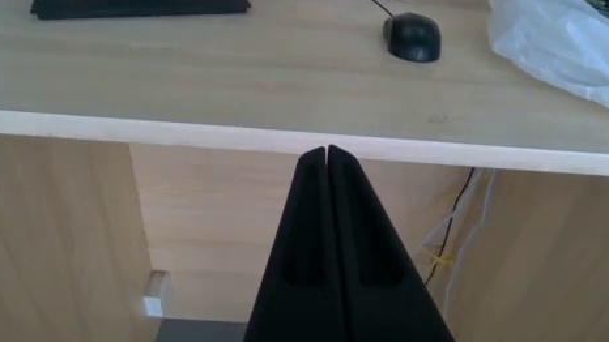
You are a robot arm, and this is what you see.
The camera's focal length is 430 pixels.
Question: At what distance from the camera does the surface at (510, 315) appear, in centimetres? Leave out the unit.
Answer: 79.3

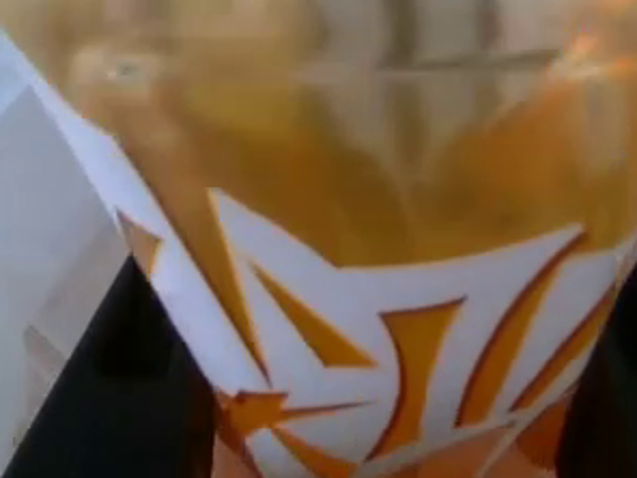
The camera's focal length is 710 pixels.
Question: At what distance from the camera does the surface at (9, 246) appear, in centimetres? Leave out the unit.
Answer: 17.8

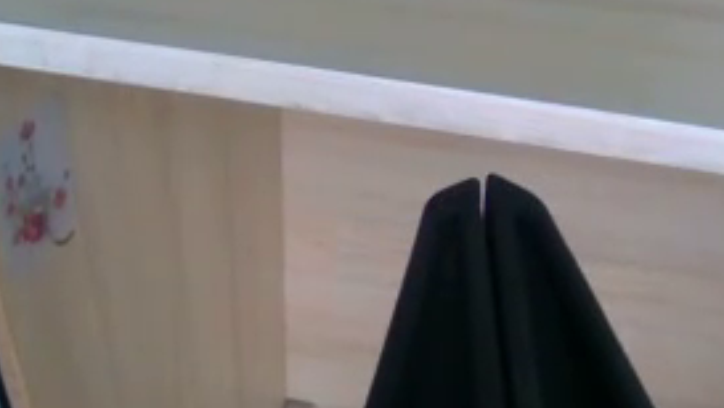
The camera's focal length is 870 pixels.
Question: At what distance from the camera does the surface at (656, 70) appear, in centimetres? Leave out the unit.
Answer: 35.7

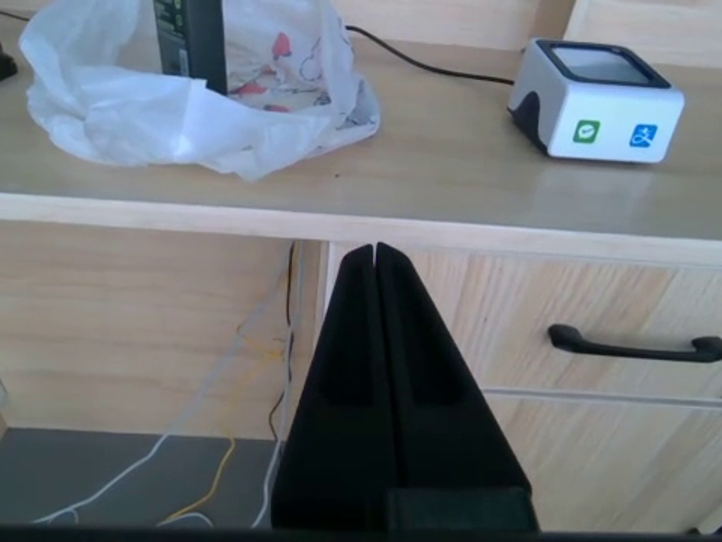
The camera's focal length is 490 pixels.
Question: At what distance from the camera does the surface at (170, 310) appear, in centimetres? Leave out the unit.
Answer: 96.7

